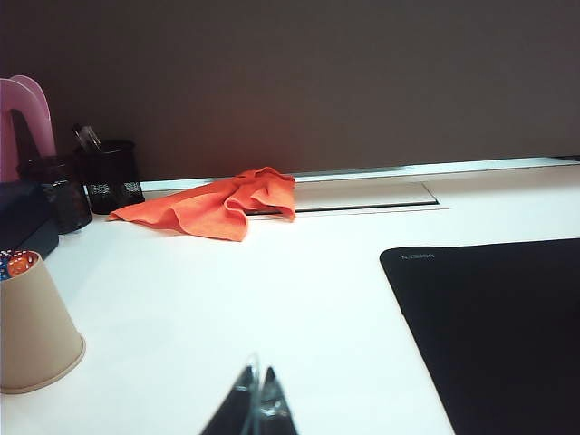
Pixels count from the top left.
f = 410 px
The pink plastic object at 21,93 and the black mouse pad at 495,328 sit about 63cm from each other.
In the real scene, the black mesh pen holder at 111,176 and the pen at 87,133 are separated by 8cm, point to point.
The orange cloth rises 3cm from the table.
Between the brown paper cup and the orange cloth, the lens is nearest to the brown paper cup.
